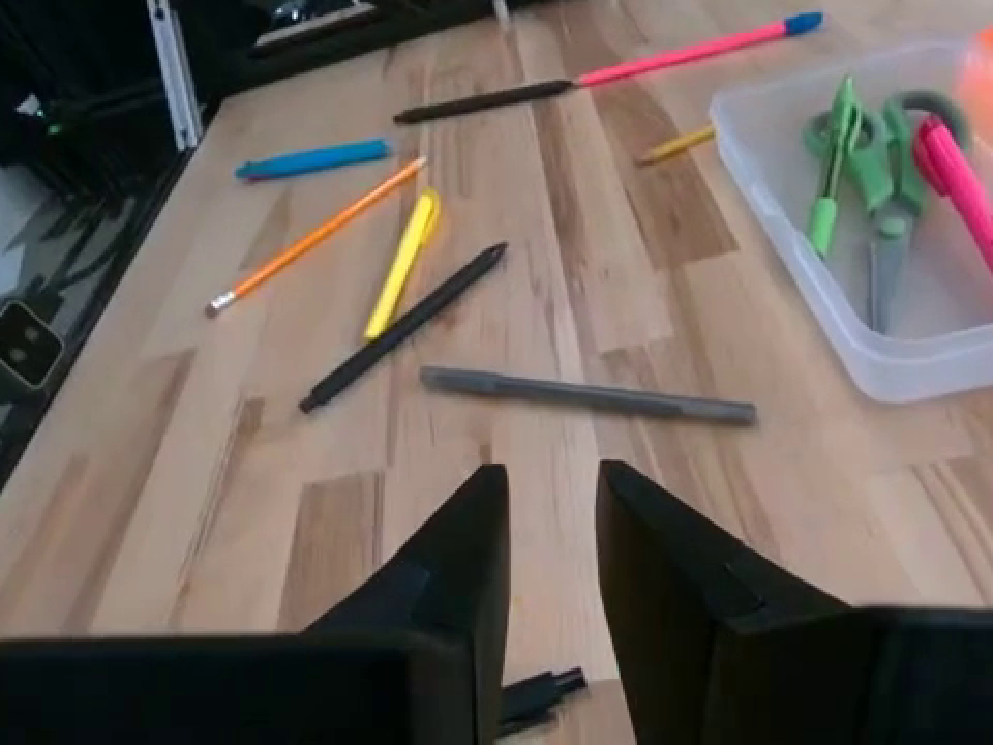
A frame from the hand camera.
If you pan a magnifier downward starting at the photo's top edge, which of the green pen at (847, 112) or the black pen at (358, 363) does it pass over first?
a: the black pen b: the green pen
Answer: b
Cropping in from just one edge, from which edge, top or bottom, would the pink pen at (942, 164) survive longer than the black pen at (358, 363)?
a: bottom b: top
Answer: a
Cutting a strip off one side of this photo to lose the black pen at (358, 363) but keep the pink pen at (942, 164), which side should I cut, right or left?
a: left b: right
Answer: a
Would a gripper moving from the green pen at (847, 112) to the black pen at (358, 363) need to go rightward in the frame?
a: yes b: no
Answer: b
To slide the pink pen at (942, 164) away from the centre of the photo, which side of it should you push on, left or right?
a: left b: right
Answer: a
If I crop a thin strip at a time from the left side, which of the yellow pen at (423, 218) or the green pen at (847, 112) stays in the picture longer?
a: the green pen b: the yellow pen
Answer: a
